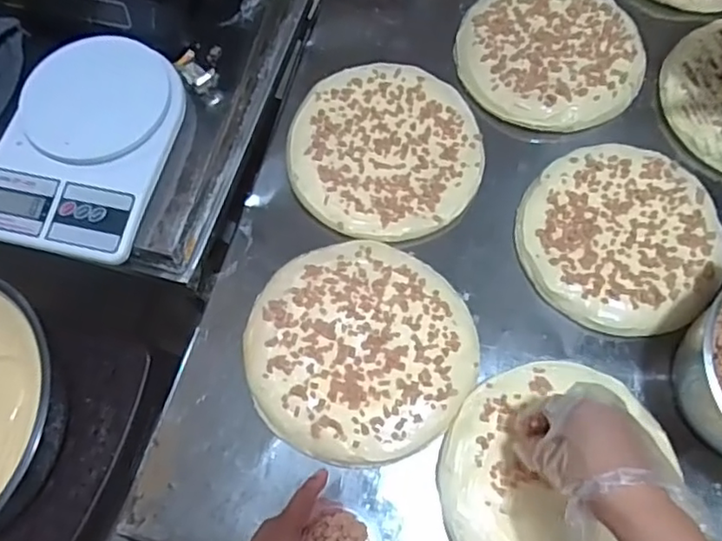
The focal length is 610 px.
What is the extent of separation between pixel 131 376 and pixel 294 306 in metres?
0.405

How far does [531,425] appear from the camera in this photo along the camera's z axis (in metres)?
0.467

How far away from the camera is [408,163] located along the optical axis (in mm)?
627

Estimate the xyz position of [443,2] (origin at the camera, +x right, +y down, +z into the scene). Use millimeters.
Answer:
(97, -315, 714)

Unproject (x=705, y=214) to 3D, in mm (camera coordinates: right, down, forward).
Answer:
(332, -54, 586)

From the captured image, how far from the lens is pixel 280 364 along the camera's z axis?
1.726 feet

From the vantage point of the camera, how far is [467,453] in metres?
0.505

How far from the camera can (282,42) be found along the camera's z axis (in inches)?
25.76

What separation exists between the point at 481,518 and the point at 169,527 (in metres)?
0.256

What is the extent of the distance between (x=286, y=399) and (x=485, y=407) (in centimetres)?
17.0

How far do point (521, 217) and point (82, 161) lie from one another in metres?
0.415

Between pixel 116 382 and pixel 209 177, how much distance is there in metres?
0.403

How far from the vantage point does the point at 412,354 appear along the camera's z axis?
0.535 m

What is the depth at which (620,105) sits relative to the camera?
640 millimetres

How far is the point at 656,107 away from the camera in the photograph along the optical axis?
2.179 ft

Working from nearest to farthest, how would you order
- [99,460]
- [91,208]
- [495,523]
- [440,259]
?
[495,523] < [91,208] < [440,259] < [99,460]

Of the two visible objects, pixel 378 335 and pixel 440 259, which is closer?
pixel 378 335

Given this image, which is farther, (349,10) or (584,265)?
(349,10)

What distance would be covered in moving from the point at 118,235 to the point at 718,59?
631 mm

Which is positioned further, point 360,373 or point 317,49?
point 317,49

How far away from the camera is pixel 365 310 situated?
0.550 meters

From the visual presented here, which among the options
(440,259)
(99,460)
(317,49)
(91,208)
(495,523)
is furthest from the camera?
(99,460)

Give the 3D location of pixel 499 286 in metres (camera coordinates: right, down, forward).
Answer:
(0.134, 0.016, 0.592)
